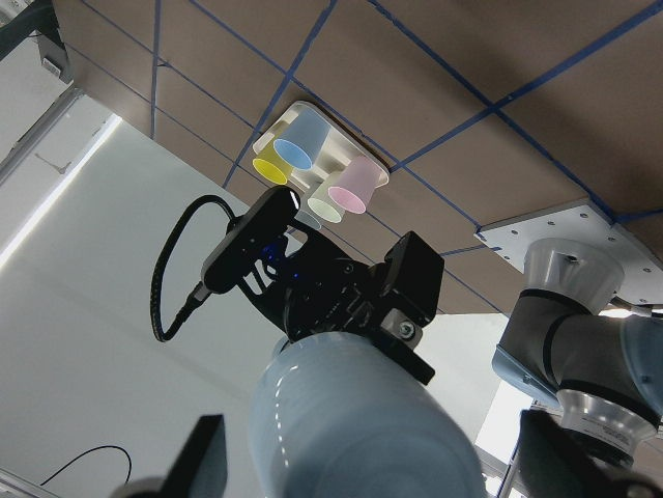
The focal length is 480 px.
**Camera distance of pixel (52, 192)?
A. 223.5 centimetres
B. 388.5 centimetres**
A

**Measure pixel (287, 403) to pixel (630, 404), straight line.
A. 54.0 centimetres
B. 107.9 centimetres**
A

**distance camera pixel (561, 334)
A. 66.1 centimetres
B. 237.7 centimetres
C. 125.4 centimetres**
A

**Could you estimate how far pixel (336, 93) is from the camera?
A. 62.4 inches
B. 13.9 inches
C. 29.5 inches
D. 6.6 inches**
C

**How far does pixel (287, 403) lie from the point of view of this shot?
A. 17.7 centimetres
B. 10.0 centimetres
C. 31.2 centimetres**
A

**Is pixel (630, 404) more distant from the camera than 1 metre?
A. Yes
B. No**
B

